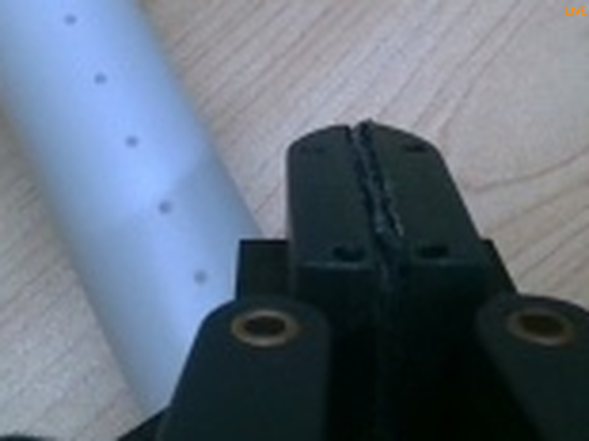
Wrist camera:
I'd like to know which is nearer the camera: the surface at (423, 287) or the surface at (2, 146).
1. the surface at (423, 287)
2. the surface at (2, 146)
1. the surface at (423, 287)
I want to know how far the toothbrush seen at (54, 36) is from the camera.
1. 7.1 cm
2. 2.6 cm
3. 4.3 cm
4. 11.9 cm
4. 11.9 cm
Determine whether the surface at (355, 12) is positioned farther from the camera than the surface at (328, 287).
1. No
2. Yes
2. Yes
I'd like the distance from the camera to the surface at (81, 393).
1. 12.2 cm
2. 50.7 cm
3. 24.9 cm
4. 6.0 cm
1. 12.2 cm
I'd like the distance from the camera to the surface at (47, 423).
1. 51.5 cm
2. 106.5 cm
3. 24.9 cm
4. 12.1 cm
4. 12.1 cm
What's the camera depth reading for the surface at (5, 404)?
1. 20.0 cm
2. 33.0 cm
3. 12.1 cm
3. 12.1 cm
